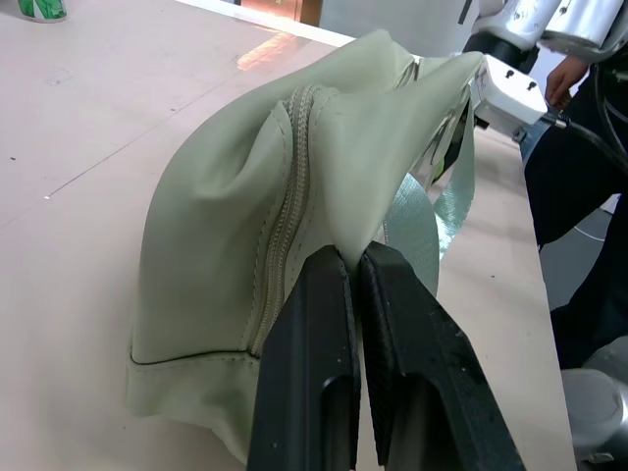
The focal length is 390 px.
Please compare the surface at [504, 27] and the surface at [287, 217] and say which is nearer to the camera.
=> the surface at [287, 217]
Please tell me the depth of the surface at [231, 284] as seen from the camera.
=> 11.5 centimeters
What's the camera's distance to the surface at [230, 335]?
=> 12.2 centimeters
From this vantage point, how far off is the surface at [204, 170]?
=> 10.3 centimeters
